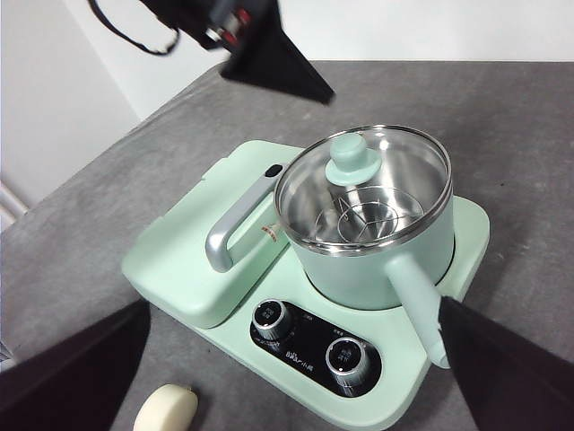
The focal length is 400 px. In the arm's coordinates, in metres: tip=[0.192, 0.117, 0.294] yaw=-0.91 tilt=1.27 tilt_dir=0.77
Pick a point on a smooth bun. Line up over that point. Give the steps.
Smooth bun: pixel (166, 409)
Where the gripper would land: below the image
Gap right in the image ≈ -0.203 m
Gap up in the image ≈ 0.099 m
Image right, in the arm's axes = (cos(yaw), sin(yaw)) = (cos(-0.91), sin(-0.91)) = (0.614, -0.790)
Image up, in the arm's axes = (-sin(yaw), cos(yaw)) = (0.790, 0.614)
Move = gap right · image right + gap up · image up = -0.203 · (0.614, -0.790) + 0.099 · (0.790, 0.614) = (-0.046, 0.221) m
Goal = tip + move = (0.192, 0.117) + (-0.046, 0.221) = (0.146, 0.338) m
Length of the move = √((-0.046)² + 0.221²) = 0.226 m
Lined up before the move (within 0.02 m)? 0.226 ≥ 0.02, so no
